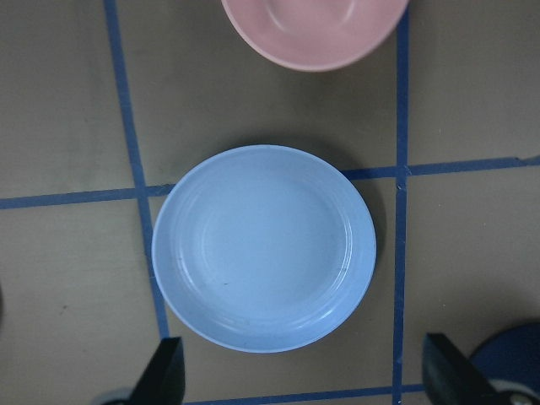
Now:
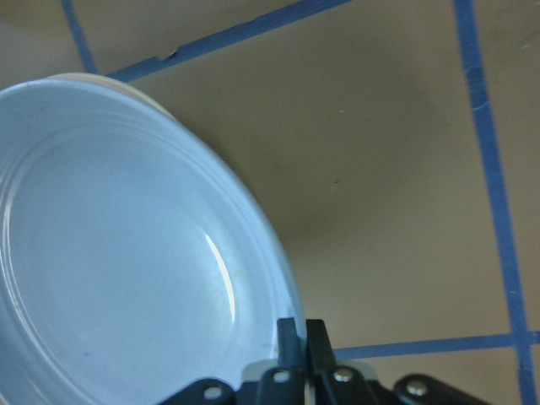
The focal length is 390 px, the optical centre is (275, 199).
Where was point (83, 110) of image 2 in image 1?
out of view
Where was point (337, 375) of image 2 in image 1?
on the gripper
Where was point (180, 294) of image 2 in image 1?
out of view
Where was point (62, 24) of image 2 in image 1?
out of view
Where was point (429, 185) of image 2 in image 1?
[122, 316]
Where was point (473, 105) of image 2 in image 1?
[147, 276]
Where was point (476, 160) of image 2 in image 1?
[149, 306]
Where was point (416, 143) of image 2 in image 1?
[114, 291]
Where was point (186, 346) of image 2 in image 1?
out of view
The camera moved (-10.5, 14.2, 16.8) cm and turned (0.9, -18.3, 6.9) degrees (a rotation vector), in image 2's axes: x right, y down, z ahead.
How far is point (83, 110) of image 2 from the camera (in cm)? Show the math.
Match in image 1: out of view, so can't triangulate
Depth: about 17.7 cm
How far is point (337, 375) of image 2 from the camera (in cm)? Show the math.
Match in image 1: it moves with the camera, so can't triangulate
Depth: about 11.4 cm
